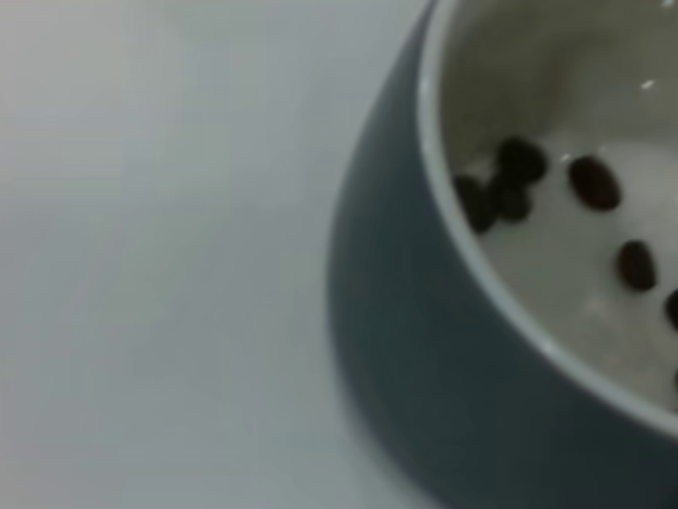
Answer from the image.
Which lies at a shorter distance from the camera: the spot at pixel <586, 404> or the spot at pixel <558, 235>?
the spot at pixel <586, 404>
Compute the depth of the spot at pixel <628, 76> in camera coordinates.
8.0 inches
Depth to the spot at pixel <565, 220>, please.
8.3 inches
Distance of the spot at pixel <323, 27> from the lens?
8.5 inches
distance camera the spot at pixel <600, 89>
8.1 inches
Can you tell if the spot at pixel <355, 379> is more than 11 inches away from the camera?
no
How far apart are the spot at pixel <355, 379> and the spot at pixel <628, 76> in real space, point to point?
3.1 inches
